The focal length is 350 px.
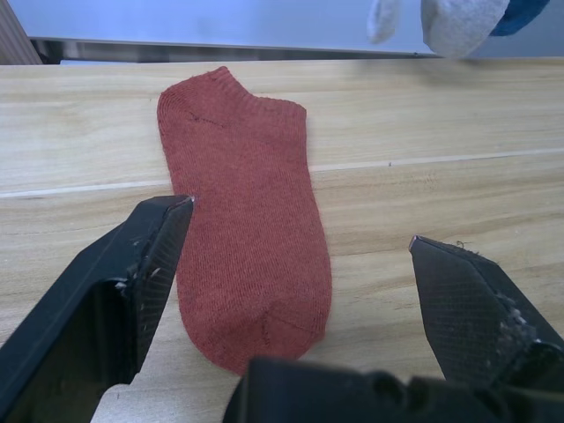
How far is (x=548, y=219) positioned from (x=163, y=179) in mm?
250

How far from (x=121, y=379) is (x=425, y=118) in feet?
0.87

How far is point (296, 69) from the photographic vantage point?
0.29 m

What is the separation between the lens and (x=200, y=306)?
0.17m

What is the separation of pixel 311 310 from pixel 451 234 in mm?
107

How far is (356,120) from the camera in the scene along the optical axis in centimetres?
26.4

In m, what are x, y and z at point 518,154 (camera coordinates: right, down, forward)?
(0.174, -0.041, 0.249)

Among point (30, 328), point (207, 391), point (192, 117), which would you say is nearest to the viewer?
point (30, 328)

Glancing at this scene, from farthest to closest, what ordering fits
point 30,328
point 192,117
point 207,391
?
point 192,117
point 207,391
point 30,328

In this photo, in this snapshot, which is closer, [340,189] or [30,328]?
[30,328]

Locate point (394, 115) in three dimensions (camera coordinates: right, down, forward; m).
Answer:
(0.089, -0.075, 0.268)

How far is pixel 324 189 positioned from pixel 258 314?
0.314 ft

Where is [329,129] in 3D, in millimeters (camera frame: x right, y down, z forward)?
(36, -61, 258)

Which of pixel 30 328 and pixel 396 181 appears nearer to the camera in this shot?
pixel 30 328

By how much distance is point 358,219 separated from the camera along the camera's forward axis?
0.722 feet

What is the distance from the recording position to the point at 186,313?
0.17 meters

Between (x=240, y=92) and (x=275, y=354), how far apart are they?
0.17 m

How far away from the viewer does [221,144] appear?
22.3cm

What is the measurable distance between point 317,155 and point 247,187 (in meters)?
0.06

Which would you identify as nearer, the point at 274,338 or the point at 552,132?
the point at 274,338

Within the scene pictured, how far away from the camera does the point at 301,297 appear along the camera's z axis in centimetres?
18.1

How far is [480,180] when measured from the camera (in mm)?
238

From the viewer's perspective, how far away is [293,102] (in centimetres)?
24.7
